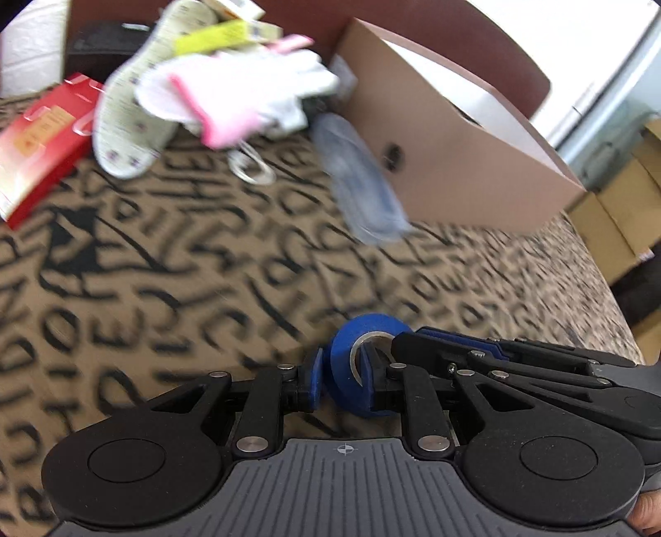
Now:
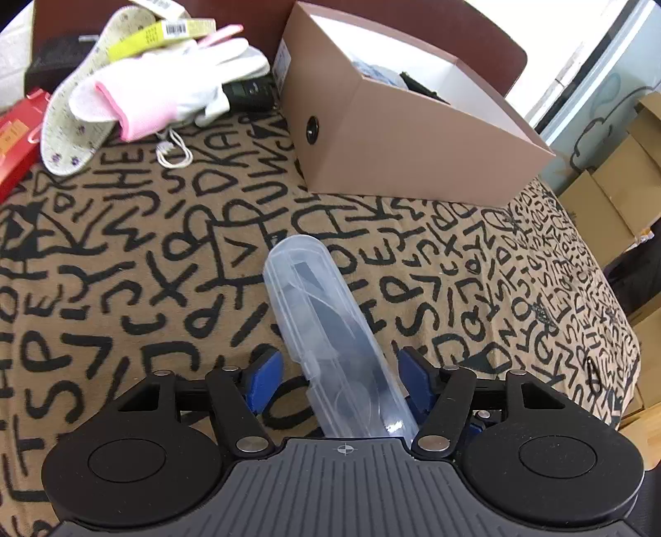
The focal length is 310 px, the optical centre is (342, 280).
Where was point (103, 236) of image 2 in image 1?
[187, 254]
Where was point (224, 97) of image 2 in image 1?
[300, 112]
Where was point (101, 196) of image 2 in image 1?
[174, 206]
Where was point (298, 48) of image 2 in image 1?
[366, 69]
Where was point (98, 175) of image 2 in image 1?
[165, 181]
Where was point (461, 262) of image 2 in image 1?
[511, 288]
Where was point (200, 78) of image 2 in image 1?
[278, 87]
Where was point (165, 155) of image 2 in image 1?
[242, 167]
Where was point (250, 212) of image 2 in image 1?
[341, 238]
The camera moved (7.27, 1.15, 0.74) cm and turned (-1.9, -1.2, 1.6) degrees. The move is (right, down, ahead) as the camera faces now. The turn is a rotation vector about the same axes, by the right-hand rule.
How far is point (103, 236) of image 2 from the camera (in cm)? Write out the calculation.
In image 1: (187, 254)
Lens distortion: too large to triangulate
Depth by eye ≈ 16.1 cm
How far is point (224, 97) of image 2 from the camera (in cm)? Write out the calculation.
In image 1: (300, 112)
Lens distortion: too large to triangulate
Depth by eye ≈ 24.0 cm
